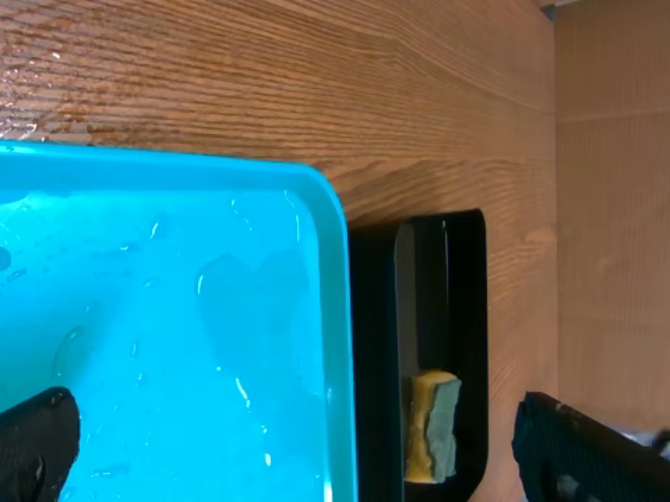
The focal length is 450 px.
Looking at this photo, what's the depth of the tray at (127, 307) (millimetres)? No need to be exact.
192 millimeters
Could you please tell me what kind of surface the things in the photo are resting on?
They are resting on a brown surface with a wood grain pattern.
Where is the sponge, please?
Inside the black container
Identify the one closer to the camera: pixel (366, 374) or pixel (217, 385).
Pixel (217, 385)
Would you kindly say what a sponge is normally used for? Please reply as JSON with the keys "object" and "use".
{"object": "sponge", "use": "cleaning and scrubbing"}
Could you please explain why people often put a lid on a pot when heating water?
A lid keeps heat and steam in, so the water heats up faster.
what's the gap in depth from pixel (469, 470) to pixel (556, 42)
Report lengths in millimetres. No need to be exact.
390 millimeters
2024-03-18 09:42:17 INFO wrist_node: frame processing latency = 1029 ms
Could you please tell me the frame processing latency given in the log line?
1029 ms
